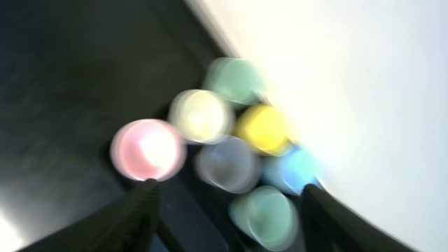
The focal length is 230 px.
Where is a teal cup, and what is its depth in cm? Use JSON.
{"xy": [264, 215], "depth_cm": 34.5}
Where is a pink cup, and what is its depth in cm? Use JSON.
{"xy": [149, 148], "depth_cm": 29.2}
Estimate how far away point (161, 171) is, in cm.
29.1
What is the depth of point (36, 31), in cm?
34.8
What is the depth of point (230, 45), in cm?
41.0
